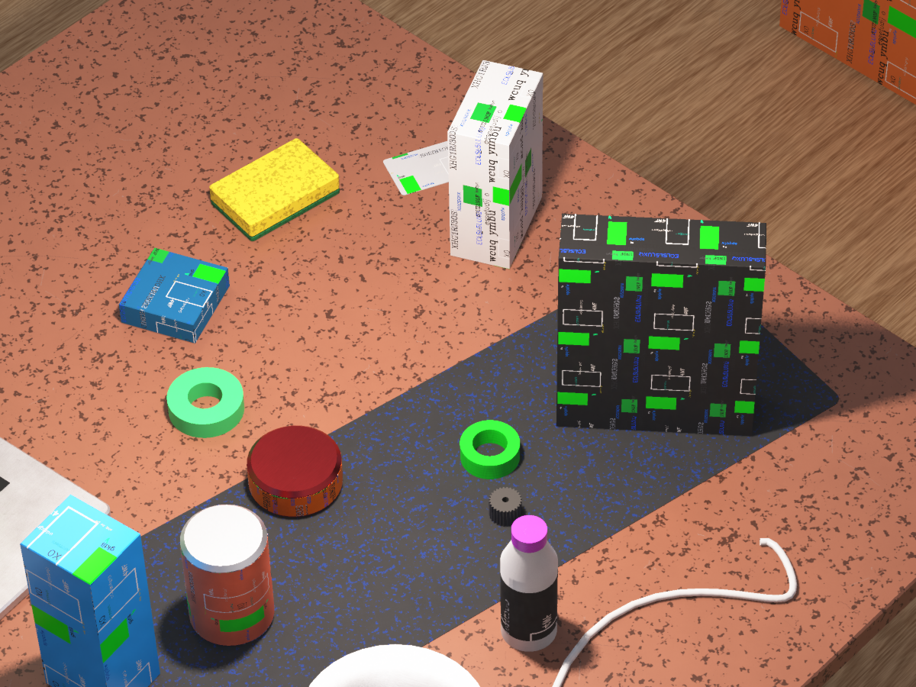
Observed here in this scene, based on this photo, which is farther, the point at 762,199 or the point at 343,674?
the point at 762,199

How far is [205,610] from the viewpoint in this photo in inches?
104.19

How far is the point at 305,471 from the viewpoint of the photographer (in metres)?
2.768

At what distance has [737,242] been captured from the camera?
2691 mm

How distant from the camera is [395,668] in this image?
8.692 ft

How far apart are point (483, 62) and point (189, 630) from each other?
2.051 feet

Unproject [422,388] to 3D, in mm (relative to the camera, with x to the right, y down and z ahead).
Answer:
(-33, 42, 2879)

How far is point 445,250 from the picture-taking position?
3.001 m

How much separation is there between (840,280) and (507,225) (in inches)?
41.36

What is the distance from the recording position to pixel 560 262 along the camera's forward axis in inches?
105.72

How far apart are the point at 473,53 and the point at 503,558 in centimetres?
167.9

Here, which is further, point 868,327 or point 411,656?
point 868,327

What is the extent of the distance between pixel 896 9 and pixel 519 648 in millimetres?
1605

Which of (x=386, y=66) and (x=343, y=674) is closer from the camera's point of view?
(x=343, y=674)

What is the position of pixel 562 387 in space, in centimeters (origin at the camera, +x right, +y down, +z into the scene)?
(9.4, 4.0, 280.5)

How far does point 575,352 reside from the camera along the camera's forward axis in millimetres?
2769

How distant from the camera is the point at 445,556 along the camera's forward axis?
9.006 ft
